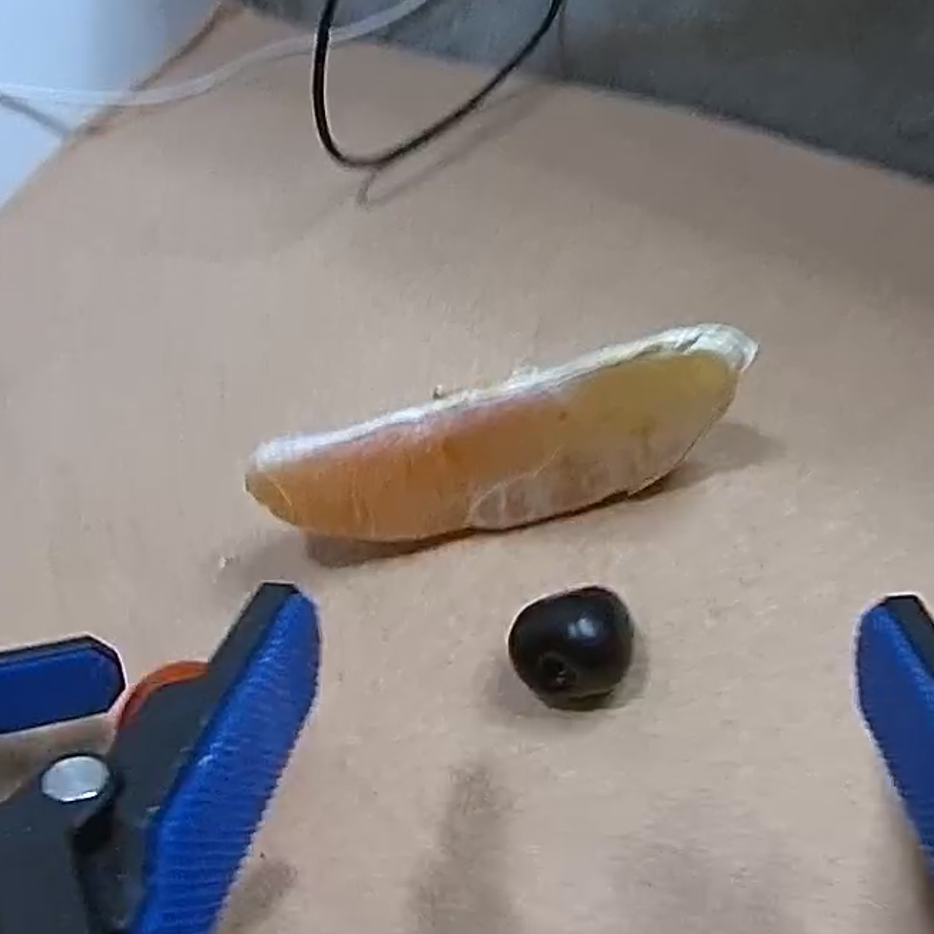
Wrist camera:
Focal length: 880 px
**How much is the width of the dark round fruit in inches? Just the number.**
1.0

